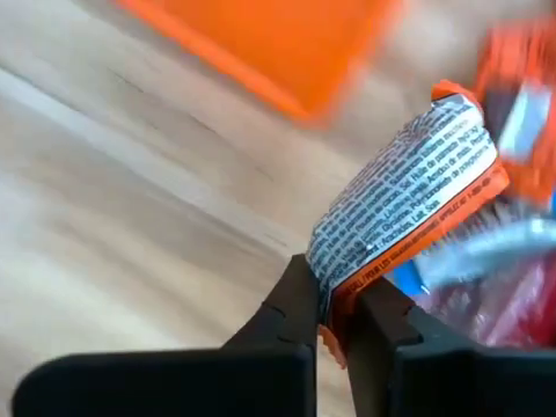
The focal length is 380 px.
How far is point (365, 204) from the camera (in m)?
0.09
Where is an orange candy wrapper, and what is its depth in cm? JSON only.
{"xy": [408, 190], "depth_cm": 8.3}
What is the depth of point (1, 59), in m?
0.20
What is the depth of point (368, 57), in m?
0.20
